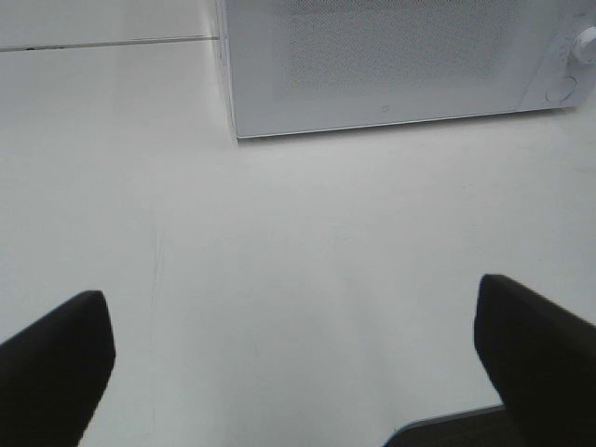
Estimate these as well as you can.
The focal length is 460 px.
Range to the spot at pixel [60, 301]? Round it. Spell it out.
Forty-one centimetres
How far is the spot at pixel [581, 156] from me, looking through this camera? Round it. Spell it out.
Fifty-five centimetres
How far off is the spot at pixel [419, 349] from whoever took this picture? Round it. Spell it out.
Thirty-nine centimetres
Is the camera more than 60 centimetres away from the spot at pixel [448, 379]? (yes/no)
No
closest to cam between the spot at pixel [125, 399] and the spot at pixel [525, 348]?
The spot at pixel [525, 348]
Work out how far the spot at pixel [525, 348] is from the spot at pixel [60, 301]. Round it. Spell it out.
Forty centimetres
